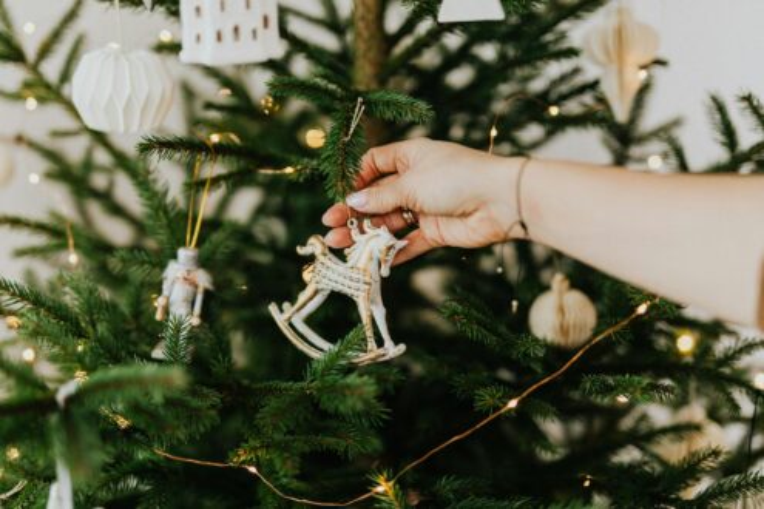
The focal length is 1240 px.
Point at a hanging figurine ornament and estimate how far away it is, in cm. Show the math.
Pixel: (187, 266)
Edges: (165, 358), (218, 134)
Size in pixels = sqrt((218 - 165)^2 + (358 - 134)^2) = 230 px
True size: about 17.5 cm
Distance from the camera = focal length * true size / size in pixels = 1240 * 17.5 / 230 = 94.3 cm
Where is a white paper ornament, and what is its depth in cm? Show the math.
Pixel: (122, 90)
Edges: (73, 84), (172, 97)
Size in pixels = sqrt((172 - 73)^2 + (97 - 84)^2) = 100 px
True size: about 7.2 cm
Distance from the camera = focal length * true size / size in pixels = 1240 * 7.2 / 100 = 89.3 cm
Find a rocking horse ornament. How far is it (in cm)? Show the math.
Pixel: (348, 284)
Edges: (311, 357), (380, 227)
Size in pixels = sqrt((380 - 311)^2 + (357 - 227)^2) = 147 px
True size: about 10.3 cm
Distance from the camera = focal length * true size / size in pixels = 1240 * 10.3 / 147 = 86.9 cm
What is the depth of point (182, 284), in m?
0.94
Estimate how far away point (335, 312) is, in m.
1.07
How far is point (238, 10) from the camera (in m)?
0.84
